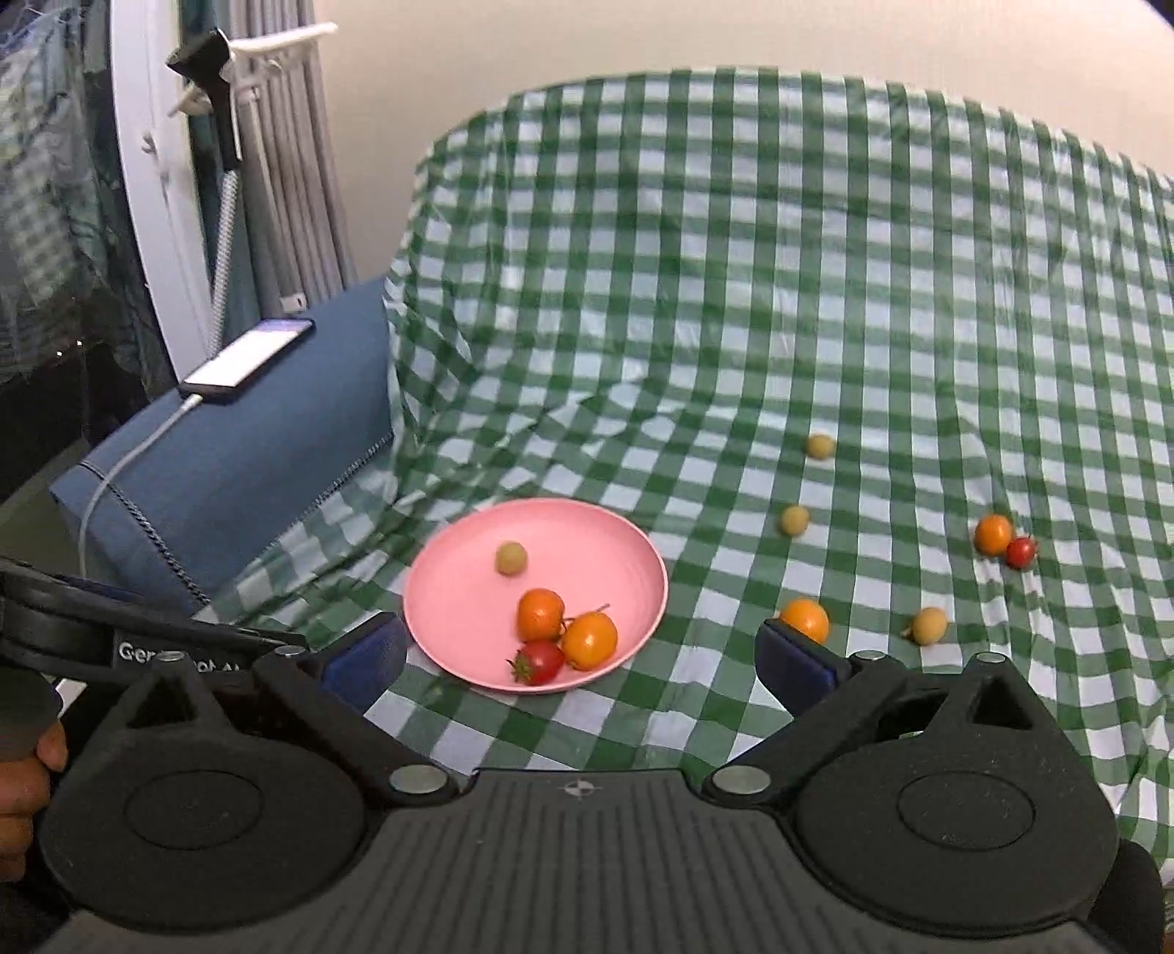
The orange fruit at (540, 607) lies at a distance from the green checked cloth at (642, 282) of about 19.0 in.
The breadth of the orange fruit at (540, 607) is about 1.3 in.
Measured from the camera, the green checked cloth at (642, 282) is 26.8 in away.
